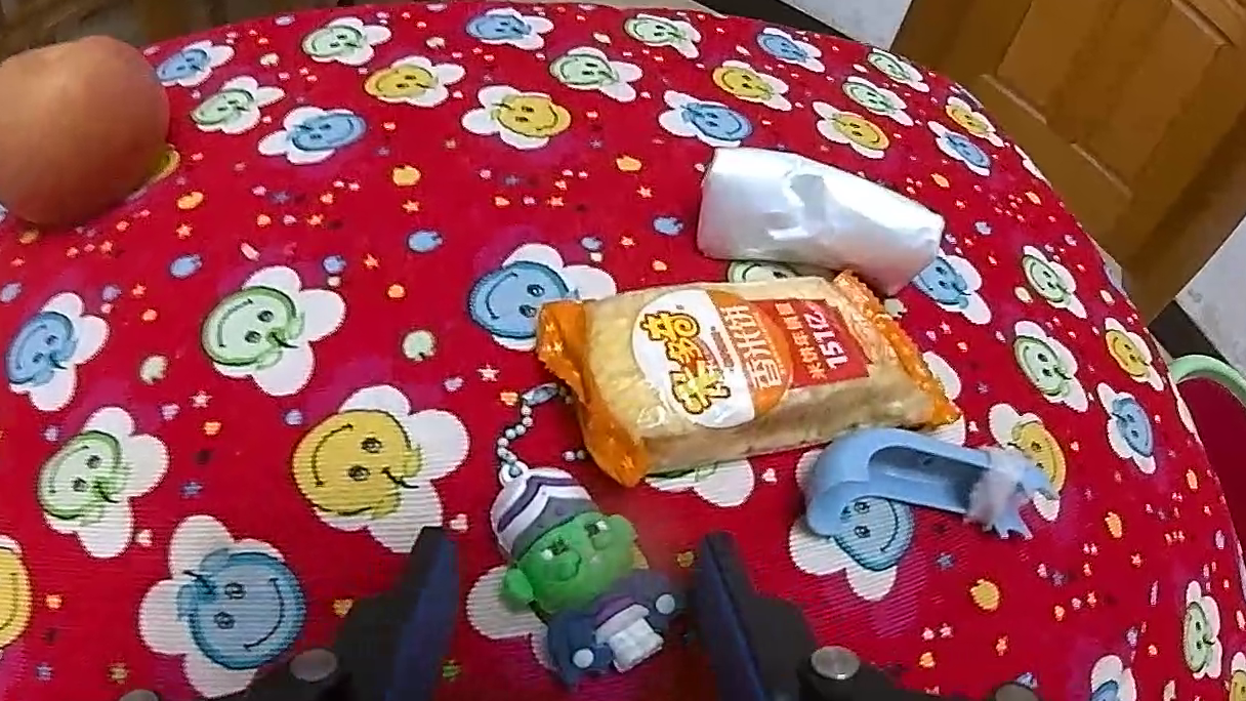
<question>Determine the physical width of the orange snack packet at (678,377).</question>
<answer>About 1.6 inches</answer>
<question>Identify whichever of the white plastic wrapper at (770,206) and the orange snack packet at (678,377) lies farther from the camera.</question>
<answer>The white plastic wrapper</answer>
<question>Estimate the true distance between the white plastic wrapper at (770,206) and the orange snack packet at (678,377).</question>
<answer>About 2.7 inches</answer>
